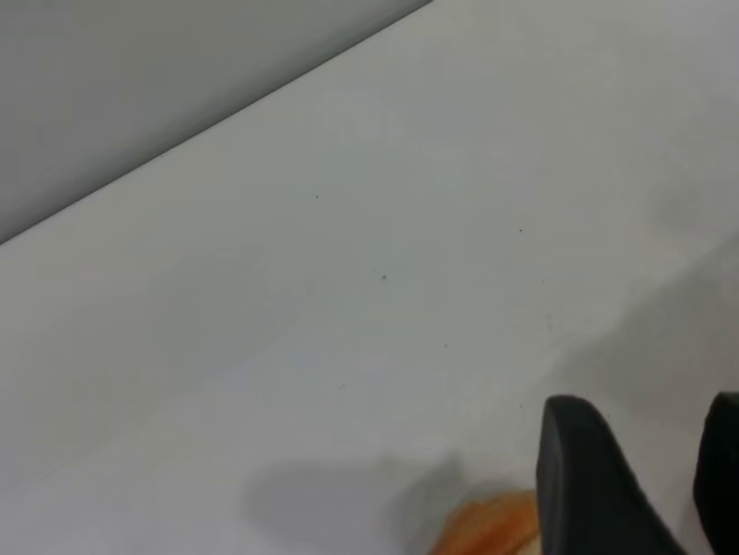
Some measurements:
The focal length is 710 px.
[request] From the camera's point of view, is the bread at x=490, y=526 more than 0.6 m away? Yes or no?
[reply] No
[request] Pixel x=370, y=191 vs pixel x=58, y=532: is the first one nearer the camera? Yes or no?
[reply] No
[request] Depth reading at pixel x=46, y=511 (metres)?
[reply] 0.318 m or so.
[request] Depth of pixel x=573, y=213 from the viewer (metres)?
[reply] The camera is 0.364 m from pixel x=573, y=213.
